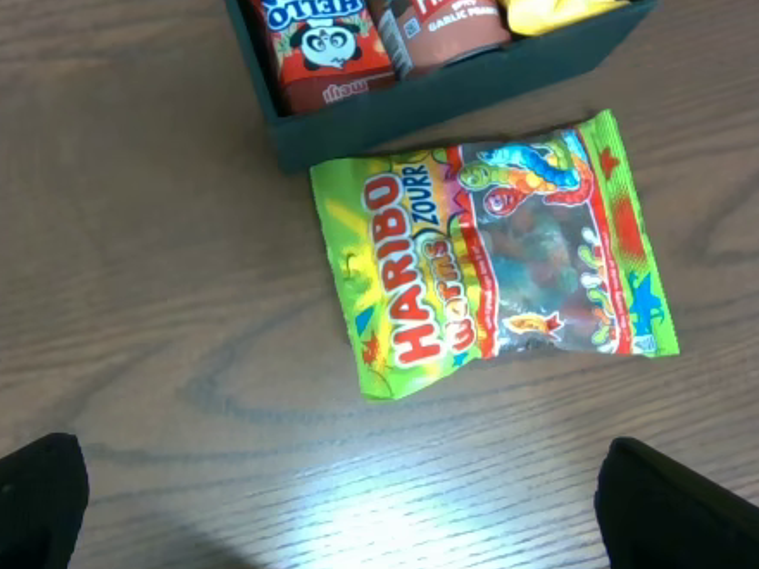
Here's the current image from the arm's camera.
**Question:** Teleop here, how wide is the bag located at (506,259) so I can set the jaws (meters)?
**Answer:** It's about 0.117 m across.

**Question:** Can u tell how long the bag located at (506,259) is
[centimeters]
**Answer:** Roughly 17.6 cm at its longest.

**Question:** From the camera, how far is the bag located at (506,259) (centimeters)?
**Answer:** Depth: 29.9 cm.

